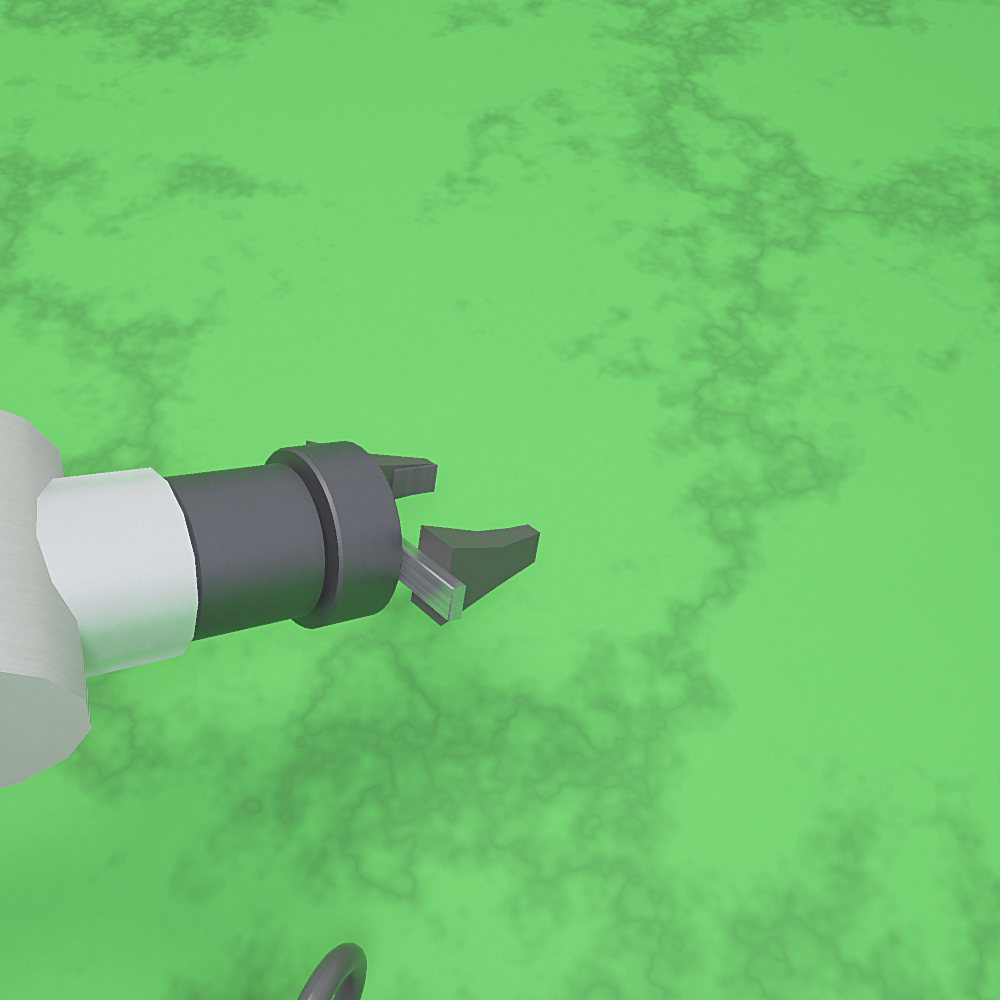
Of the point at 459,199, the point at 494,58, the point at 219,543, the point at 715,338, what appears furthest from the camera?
the point at 494,58

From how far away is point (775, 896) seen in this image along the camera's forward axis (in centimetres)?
43.4

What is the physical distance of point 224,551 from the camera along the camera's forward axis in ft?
1.062

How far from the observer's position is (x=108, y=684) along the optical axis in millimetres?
481

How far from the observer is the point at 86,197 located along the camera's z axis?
67.1cm

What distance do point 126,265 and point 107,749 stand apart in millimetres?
320

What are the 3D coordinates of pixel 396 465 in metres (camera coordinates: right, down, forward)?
(-0.044, -0.015, 0.430)

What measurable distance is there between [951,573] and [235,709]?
368mm

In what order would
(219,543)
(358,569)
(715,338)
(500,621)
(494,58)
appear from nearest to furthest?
(219,543), (358,569), (500,621), (715,338), (494,58)

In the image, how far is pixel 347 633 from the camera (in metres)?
0.499

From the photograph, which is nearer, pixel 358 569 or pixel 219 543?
pixel 219 543

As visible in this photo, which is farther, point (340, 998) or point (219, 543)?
point (340, 998)

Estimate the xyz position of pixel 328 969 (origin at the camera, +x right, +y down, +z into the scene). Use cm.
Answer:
(-5.6, 15.4, 33.0)

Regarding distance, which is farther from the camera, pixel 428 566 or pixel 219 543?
pixel 428 566

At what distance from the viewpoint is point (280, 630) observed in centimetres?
49.9

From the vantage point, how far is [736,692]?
1.593 feet

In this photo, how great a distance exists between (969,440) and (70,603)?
486 mm

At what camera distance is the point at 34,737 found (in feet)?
0.945

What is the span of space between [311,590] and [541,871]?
17.8cm

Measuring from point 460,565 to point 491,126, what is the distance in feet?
1.536

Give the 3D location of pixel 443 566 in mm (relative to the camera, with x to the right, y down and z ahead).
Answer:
(-20, 23, 353)

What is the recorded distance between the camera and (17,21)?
30.78 inches

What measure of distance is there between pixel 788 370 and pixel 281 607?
1.221 ft
